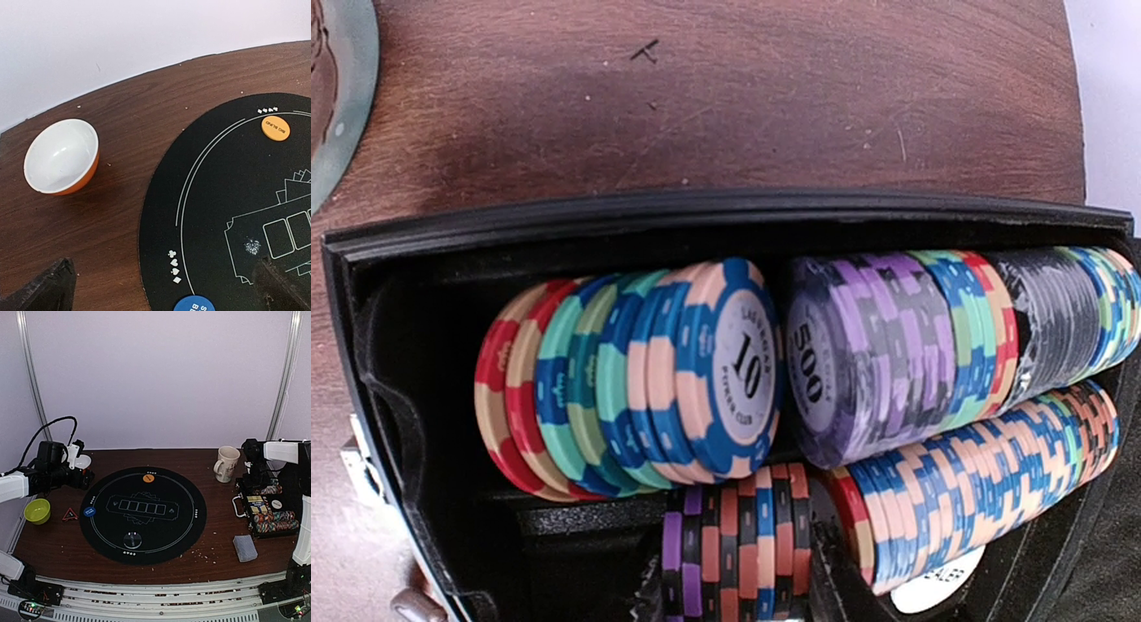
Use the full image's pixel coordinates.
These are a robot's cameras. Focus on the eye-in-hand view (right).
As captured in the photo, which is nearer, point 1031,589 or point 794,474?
point 794,474

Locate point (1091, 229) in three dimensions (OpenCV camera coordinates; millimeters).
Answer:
(106, -23, 98)

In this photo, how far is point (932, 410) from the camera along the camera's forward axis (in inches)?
2.79

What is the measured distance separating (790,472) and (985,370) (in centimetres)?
4.5

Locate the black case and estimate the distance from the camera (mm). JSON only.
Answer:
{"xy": [571, 220], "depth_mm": 59}

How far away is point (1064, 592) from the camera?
0.13 metres

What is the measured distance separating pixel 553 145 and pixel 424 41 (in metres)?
0.04

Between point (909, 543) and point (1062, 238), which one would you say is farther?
point (1062, 238)

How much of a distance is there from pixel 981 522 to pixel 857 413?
55 mm

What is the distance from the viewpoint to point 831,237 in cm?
8.0

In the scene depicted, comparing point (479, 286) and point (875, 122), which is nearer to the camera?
point (479, 286)

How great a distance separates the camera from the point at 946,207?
0.08 m

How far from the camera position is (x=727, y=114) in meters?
0.09

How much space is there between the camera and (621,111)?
0.288 ft

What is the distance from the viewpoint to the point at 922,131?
0.11 m

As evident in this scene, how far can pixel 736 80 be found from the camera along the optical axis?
3.66 inches

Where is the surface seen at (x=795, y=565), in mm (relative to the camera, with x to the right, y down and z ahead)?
(12, 50, 75)

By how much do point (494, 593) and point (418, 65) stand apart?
0.12m
